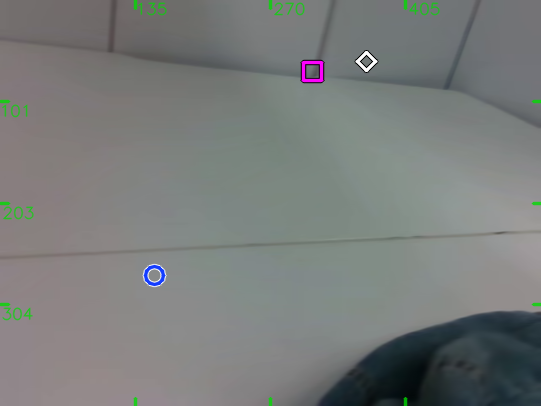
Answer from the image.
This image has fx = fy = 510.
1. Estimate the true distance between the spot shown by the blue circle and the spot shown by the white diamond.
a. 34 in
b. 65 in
a
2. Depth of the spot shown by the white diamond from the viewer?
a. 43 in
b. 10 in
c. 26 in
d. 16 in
a
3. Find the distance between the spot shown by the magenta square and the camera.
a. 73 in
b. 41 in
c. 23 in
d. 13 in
b
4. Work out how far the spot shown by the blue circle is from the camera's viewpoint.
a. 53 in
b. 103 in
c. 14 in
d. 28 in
c
